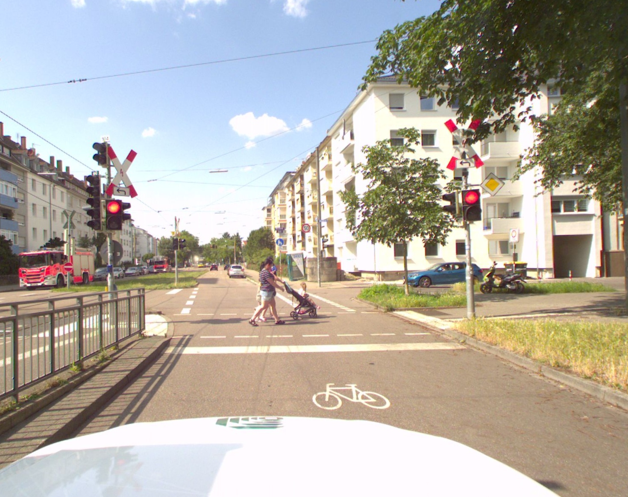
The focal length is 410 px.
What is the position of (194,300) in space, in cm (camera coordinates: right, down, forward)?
(-507, 213, 1663)

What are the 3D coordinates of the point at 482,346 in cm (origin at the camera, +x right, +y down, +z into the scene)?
(268, 160, 738)

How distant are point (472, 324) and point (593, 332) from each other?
1.73 metres

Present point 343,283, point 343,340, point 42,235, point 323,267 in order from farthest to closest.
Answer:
point 42,235 > point 323,267 > point 343,283 > point 343,340

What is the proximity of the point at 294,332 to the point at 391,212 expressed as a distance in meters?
7.36

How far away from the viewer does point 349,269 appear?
125 feet

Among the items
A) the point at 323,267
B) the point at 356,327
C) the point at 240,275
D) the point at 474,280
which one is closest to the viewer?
the point at 356,327

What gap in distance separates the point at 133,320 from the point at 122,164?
454 cm

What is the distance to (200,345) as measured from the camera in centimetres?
718

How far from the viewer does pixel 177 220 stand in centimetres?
2569

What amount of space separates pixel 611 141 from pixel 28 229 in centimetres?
5600

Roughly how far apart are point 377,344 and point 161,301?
11.3 metres

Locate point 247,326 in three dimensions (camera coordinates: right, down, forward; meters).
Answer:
(-1.60, 1.79, 9.41)

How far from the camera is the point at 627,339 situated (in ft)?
22.7

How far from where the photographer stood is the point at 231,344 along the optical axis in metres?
7.28

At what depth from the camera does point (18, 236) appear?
4481 cm

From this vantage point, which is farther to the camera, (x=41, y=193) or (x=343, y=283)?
(x=41, y=193)

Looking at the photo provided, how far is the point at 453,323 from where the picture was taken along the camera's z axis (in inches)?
347

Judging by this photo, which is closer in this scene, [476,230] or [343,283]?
[343,283]

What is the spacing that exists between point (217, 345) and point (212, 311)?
5.51 m

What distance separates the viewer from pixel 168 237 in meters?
25.9

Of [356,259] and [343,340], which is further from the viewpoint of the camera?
[356,259]

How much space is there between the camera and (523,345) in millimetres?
6710
